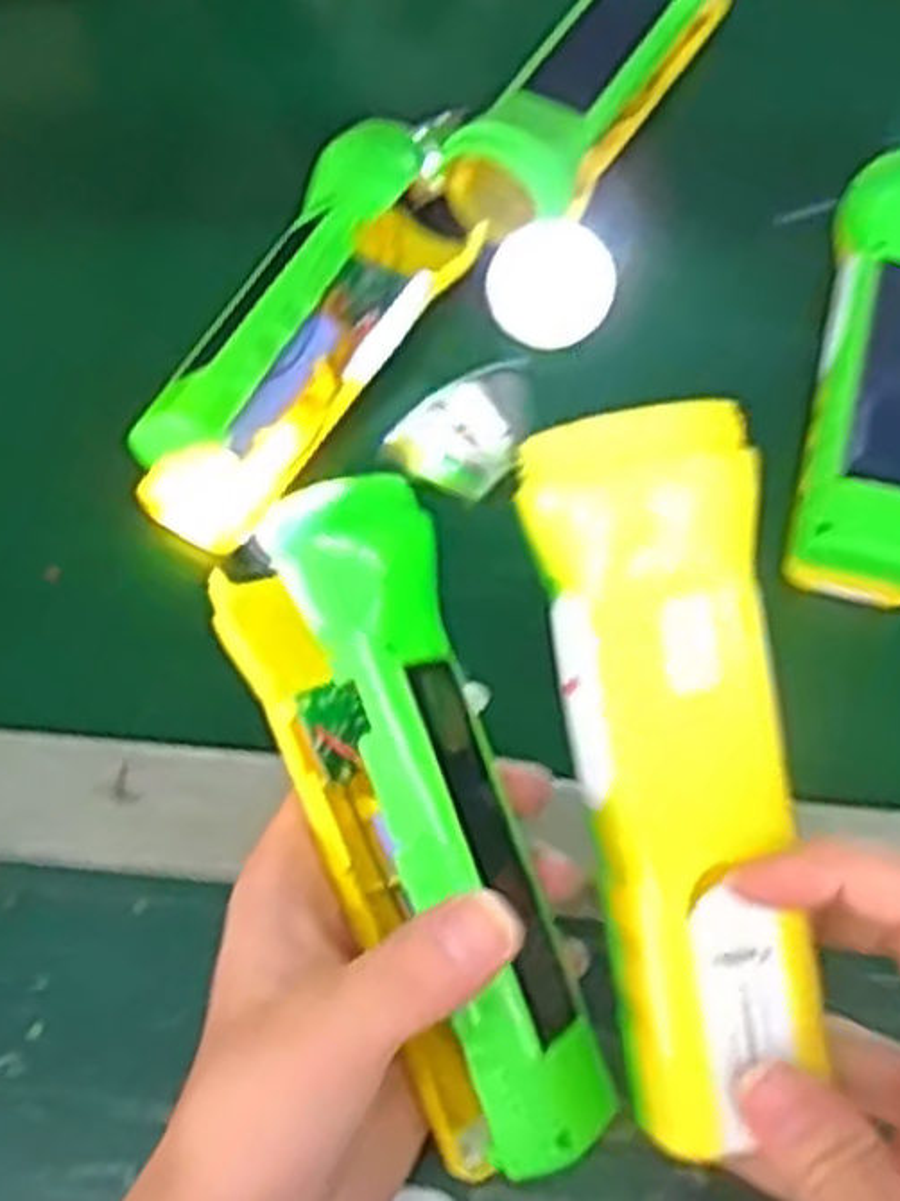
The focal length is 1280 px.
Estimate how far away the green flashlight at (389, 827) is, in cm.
31.3
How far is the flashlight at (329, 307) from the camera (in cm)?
46.9
